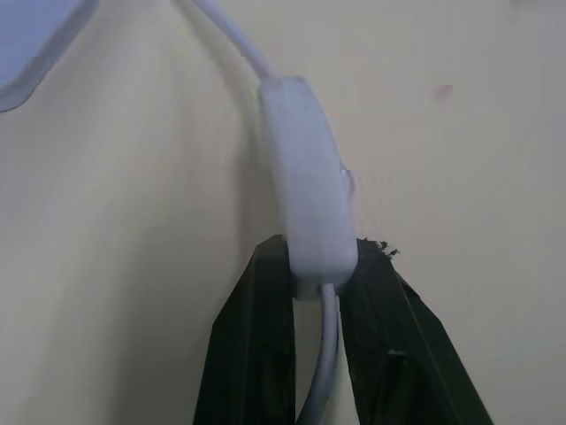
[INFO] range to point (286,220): 0.079 meters
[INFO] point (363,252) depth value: 0.078 meters
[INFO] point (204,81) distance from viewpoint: 0.152 meters
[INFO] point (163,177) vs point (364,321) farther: Point (163,177)
